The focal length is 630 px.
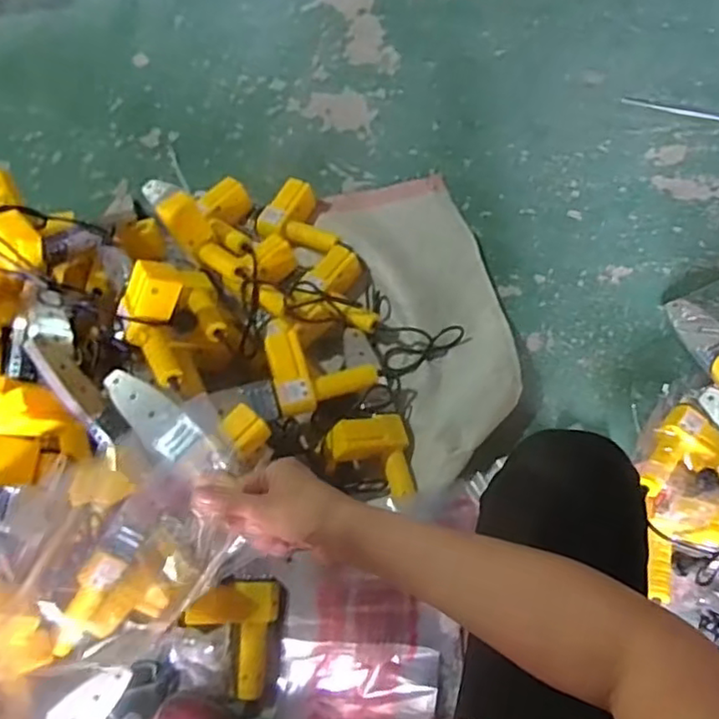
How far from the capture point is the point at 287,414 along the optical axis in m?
0.906

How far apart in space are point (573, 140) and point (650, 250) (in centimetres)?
27.6

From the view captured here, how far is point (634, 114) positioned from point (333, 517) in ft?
3.620

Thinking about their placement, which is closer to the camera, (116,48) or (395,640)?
(395,640)

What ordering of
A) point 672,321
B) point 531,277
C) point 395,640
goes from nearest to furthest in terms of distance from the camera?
1. point 395,640
2. point 672,321
3. point 531,277

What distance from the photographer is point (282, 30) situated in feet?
4.759

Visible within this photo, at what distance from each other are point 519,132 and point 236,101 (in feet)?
1.904

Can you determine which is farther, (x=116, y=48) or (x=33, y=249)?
(x=116, y=48)

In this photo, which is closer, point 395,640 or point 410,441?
point 395,640

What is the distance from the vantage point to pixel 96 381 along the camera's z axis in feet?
3.041

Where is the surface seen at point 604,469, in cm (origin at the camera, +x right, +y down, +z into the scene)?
(19.0, 8.5, 47.0)

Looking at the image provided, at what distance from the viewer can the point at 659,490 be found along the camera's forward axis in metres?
0.808

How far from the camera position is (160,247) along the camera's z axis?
1114 mm

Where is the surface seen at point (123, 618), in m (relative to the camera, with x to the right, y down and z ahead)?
(-0.314, 0.348, 0.861)

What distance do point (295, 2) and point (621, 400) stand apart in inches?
44.27

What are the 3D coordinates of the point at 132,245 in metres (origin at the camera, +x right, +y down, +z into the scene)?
(-0.359, -0.179, 1.082)

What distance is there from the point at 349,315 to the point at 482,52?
0.686 metres

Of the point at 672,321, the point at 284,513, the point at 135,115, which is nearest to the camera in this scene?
the point at 284,513

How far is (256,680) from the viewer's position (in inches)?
32.99

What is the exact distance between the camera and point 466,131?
1255mm

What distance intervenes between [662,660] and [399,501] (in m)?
0.588

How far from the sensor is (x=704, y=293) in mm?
1011

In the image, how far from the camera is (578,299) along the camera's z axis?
105.8 centimetres
